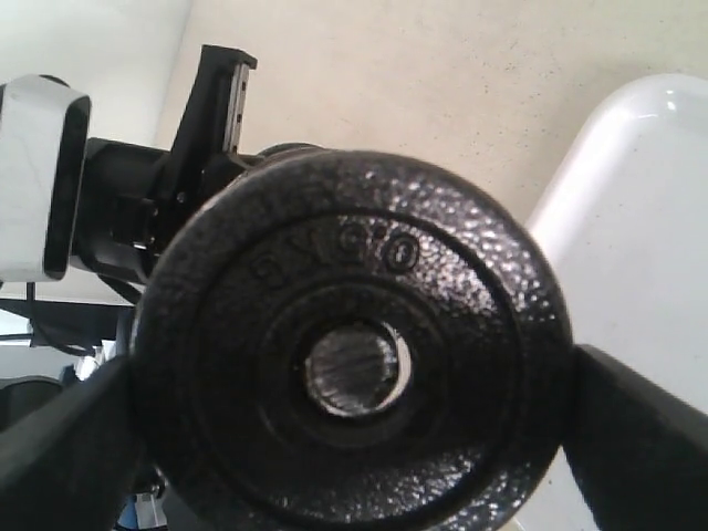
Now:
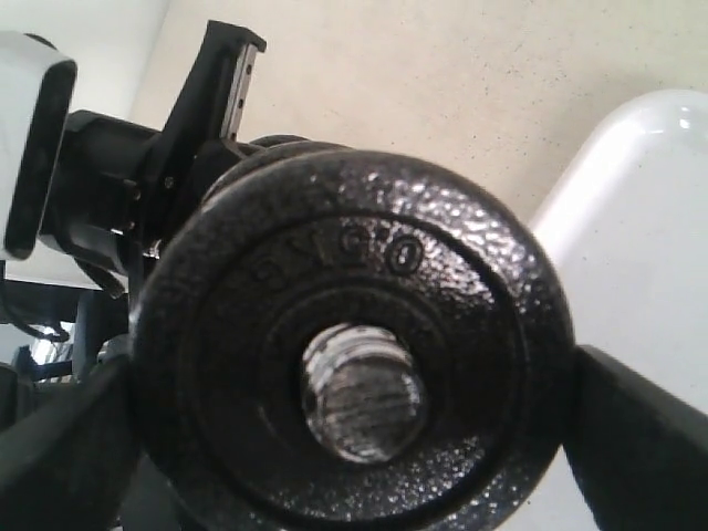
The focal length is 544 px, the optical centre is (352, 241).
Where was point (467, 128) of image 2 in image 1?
[470, 126]
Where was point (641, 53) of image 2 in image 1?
[629, 41]
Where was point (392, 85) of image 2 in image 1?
[397, 90]
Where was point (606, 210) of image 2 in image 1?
[605, 195]
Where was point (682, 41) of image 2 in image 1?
[667, 27]
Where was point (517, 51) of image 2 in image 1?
[512, 48]
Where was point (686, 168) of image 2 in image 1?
[678, 149]
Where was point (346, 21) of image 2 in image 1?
[351, 32]
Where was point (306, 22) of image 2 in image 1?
[314, 36]
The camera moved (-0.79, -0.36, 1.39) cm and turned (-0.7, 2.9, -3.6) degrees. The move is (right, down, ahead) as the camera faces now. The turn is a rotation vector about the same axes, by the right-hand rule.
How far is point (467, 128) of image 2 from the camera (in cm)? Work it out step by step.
Same point in image 1: (470, 126)
Lens distortion: small
Without the rotation = (470, 126) rotated by (0.7, -2.9, 3.6) degrees = (449, 127)
Parallax in x = 449 - 467 = -18 px
Pixels from centre = 449 - 352 = 97 px
Depth = (focal length · move right - pixels from centre · move ahead) / parallax = (544 · (-0.79) - 97 · 1.39) / (-18) = (-429.76 - 134.83) / (-18) = -564.59 / (-18) = 31.4 cm
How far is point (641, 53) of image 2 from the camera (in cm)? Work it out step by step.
Same point in image 1: (629, 41)
Lens distortion: small
Without the rotation = (629, 41) rotated by (0.7, -2.9, 3.6) degrees = (608, 55)
Parallax in x = 608 - 641 = -33 px
Pixels from centre = 608 - 352 = 256 px
Depth = (focal length · move right - pixels from centre · move ahead) / parallax = (544 · (-0.79) - 256 · 1.39) / (-33) = (-429.76 - 355.84) / (-33) = -785.6 / (-33) = 23.8 cm
